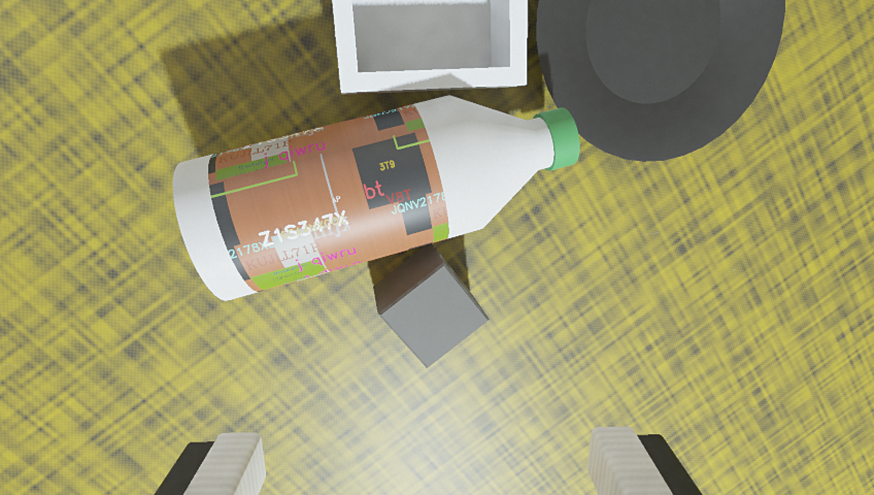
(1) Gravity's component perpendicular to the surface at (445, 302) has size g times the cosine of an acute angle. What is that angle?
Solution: around 0°
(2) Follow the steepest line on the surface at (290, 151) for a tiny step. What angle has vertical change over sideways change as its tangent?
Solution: around 56°
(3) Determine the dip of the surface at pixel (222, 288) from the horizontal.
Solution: around 40°
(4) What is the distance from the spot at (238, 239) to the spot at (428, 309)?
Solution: around 0.101m
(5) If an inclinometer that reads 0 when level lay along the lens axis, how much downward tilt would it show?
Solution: around 71°
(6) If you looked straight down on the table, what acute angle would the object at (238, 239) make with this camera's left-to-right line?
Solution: around 13°
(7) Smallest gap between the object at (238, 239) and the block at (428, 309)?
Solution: around 0.011m
